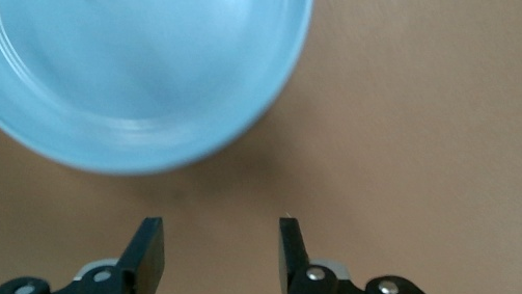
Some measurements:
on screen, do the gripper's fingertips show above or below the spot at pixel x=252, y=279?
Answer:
above
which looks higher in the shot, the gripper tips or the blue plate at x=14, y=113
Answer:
the blue plate at x=14, y=113
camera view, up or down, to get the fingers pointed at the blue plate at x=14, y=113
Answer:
up
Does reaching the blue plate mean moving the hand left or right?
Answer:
left
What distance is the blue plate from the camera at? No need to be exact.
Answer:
approx. 214 mm
